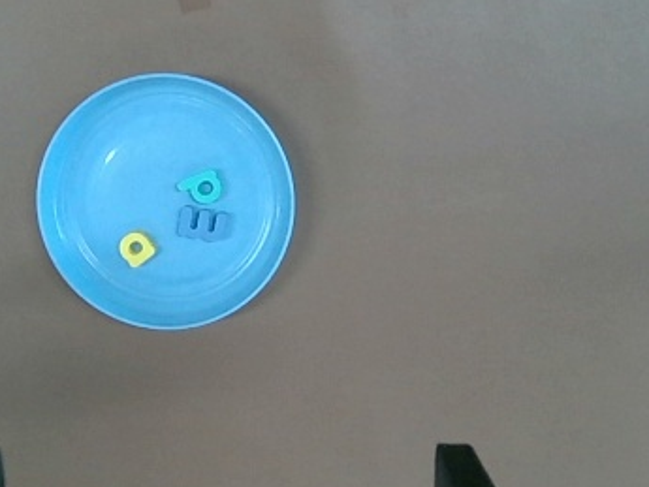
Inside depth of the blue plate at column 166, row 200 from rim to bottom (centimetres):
1.7
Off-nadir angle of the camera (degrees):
12
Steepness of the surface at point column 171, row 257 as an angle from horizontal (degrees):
2
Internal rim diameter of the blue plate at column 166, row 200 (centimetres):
18.6
